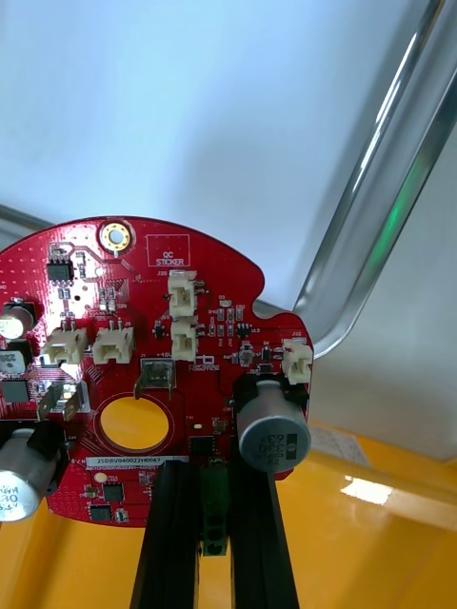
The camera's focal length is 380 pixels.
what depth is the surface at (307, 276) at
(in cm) 21.3 centimeters.
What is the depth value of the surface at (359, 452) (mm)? 215 millimeters.
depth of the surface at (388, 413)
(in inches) 9.7 inches.
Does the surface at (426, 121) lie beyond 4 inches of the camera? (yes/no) Yes.
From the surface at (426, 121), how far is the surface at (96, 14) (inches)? 6.3 inches.
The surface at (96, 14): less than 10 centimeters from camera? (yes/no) No.
